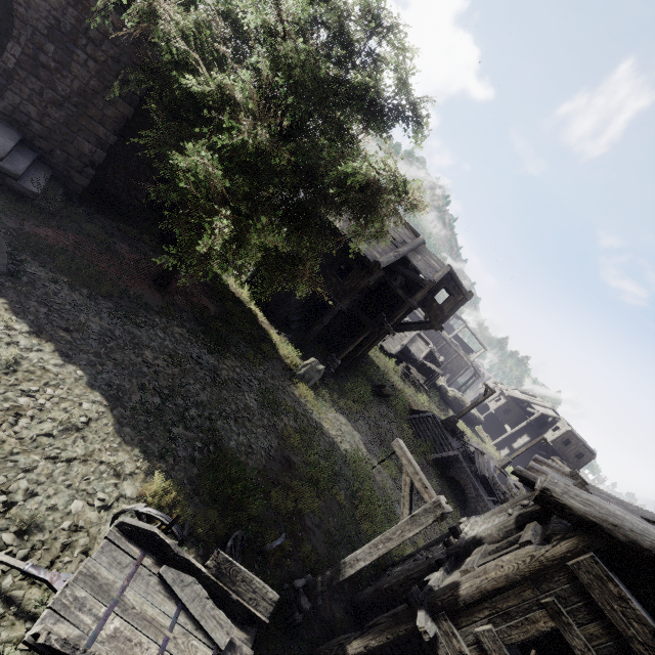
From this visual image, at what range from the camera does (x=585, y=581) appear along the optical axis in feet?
15.9

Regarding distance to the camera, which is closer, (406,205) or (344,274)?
(406,205)

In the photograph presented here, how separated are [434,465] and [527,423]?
27.6 m

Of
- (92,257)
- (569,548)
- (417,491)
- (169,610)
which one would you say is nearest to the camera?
(169,610)

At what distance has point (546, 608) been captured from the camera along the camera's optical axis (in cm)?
505

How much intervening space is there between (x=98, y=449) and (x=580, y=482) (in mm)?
9837

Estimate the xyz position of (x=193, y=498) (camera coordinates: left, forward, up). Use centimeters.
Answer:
(298, 730, -382)

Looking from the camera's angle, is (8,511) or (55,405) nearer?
(8,511)

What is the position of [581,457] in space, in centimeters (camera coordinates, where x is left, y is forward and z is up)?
(-3128, 4028, -1605)

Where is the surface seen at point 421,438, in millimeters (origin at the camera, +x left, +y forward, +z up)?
(-6934, 24250, -8222)

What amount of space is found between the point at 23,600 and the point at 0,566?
0.54 meters

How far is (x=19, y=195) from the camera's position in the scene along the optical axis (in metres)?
10.7

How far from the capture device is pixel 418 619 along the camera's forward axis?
5.72 m

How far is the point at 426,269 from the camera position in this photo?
1950cm

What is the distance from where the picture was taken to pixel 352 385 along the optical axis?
21906 mm

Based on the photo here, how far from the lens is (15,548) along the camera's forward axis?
459 cm

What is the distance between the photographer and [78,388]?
712 cm

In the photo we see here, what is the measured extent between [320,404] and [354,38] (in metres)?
13.7

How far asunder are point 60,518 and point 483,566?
712 cm

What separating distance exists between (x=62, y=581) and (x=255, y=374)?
9.39m

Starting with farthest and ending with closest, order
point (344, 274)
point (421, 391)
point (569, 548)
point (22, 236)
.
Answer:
point (421, 391) → point (344, 274) → point (22, 236) → point (569, 548)

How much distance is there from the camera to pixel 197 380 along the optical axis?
10430mm

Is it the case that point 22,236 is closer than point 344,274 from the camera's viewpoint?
Yes
